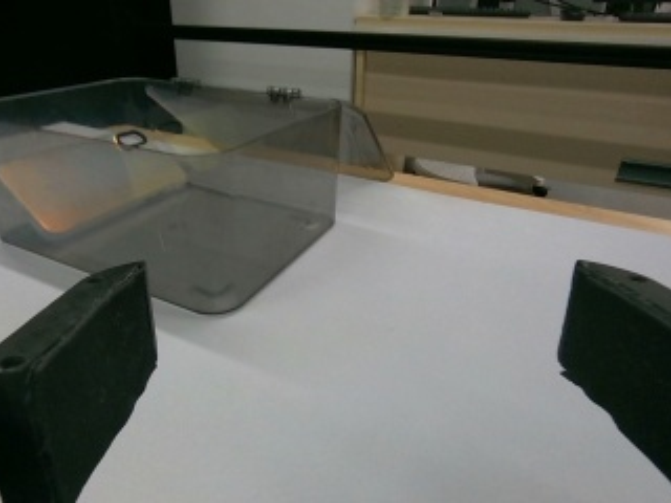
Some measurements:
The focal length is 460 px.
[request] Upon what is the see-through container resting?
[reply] The see-through container is resting on a white table surface.
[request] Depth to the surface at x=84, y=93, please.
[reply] around 38.1 centimeters
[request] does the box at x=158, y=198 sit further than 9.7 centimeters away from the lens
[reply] yes
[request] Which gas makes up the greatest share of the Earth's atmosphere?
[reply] Nitrogen makes up the greatest share of the Earth's atmosphere.
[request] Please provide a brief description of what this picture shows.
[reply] The picture shows a transparent, smoky-grey container on a white tabletop, viewed between two dark gripper fingers, with a room partly visible in the background.
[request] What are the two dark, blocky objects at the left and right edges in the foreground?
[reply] Gripper fingers
